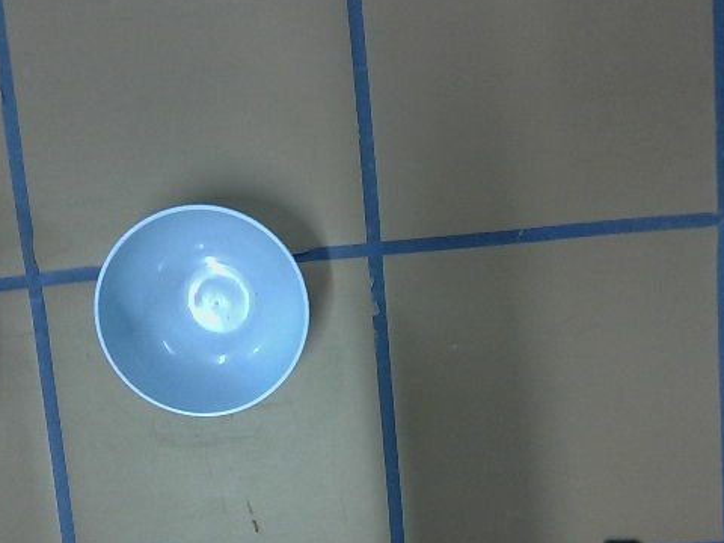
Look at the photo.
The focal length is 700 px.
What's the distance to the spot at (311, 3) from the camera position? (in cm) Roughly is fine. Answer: Depth: 47 centimeters.
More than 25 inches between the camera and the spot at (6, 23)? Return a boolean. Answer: False
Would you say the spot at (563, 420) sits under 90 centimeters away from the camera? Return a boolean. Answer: True
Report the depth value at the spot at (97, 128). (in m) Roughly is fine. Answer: It's 0.47 meters away.
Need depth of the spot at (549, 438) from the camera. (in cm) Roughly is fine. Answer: 50 centimeters or so.
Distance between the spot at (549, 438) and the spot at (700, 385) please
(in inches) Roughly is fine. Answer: They're about 4 inches apart.
